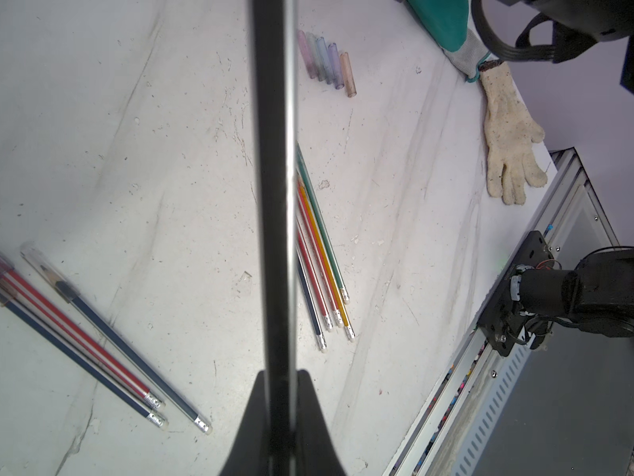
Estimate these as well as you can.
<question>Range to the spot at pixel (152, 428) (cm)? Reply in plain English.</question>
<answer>The distance from the camera to the spot at pixel (152, 428) is 20.9 centimeters.</answer>
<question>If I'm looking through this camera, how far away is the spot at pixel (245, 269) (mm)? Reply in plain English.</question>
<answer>Measured from the camera, the spot at pixel (245, 269) is 253 millimeters away.</answer>
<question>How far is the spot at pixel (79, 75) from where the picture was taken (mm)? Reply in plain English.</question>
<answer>Seen from the camera, the spot at pixel (79, 75) lies at a depth of 195 millimeters.</answer>
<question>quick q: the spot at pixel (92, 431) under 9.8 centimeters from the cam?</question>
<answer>No.</answer>
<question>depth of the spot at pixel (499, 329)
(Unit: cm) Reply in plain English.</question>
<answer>The distance from the camera to the spot at pixel (499, 329) is 42.5 centimeters.</answer>
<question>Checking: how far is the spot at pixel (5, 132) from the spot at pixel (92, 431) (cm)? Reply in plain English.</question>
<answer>The vector from the spot at pixel (5, 132) to the spot at pixel (92, 431) has a length of 22.3 centimeters.</answer>
